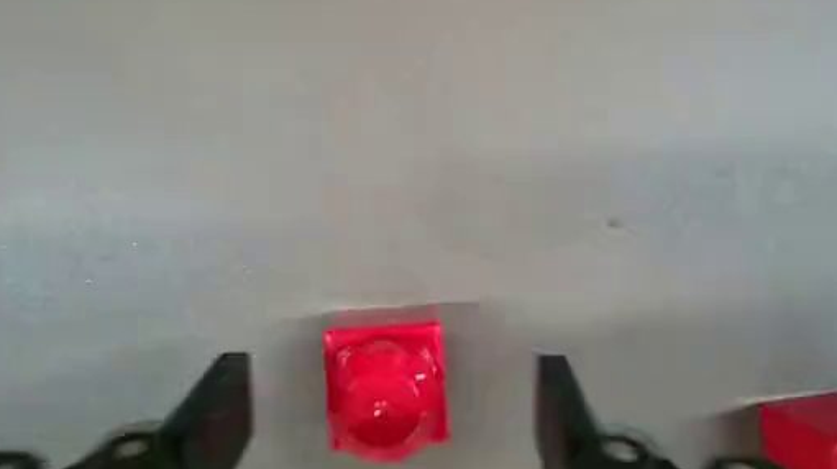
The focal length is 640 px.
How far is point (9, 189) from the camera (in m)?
0.205
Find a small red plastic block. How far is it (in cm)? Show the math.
Pixel: (384, 376)
Endpoints: (325, 389), (445, 382)
Apparent size = √((445 - 325)² + (389 - 382)²) = 120 px
Physical size ≈ 3.2 cm
Depth = focal length × physical size / apparent size = 640 × 3.2 / 120 = 17.1 cm
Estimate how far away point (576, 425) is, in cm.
11.1
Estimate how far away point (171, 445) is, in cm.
10.8
